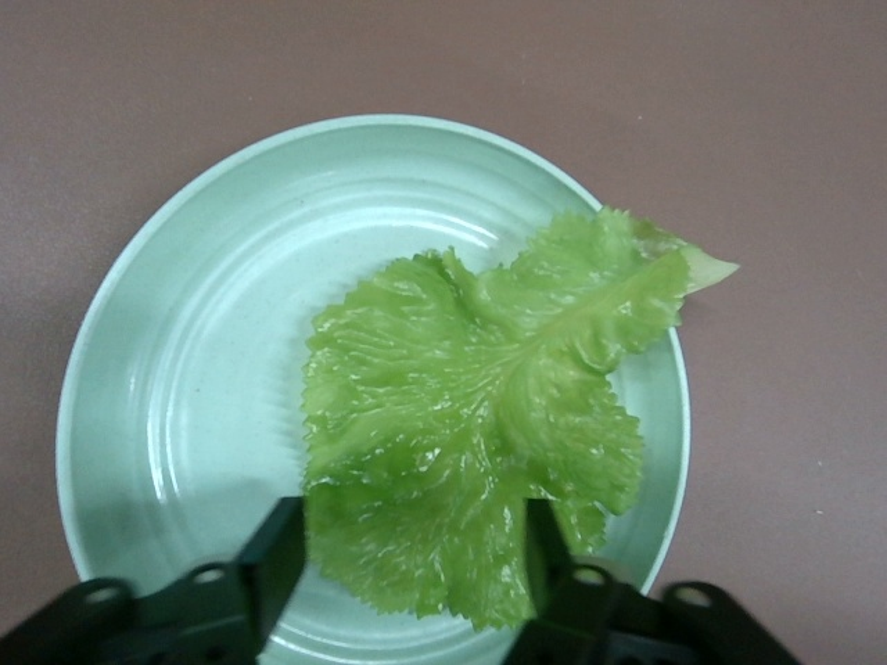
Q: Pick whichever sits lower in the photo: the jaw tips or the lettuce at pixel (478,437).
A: The jaw tips
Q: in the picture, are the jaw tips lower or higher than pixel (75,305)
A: Lower
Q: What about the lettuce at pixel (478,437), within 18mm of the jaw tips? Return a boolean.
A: False
